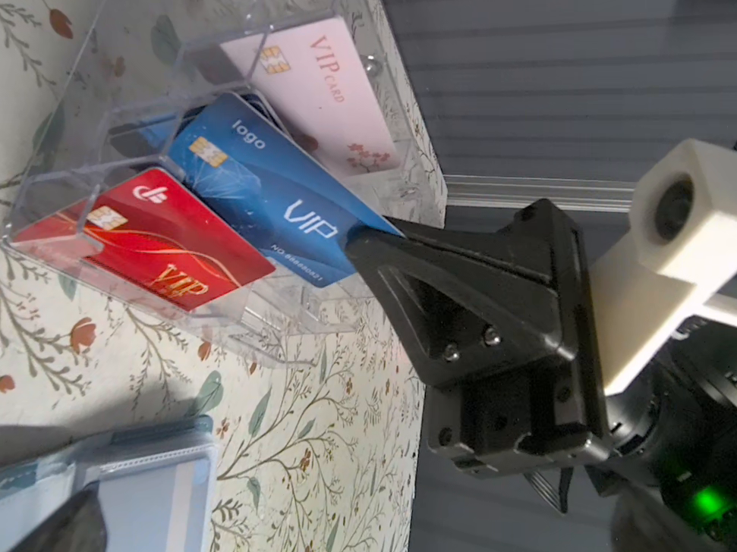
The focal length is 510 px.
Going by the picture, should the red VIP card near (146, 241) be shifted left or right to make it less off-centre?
right

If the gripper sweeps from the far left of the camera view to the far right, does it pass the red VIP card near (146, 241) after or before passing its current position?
before

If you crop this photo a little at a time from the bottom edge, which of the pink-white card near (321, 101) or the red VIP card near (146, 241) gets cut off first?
the red VIP card

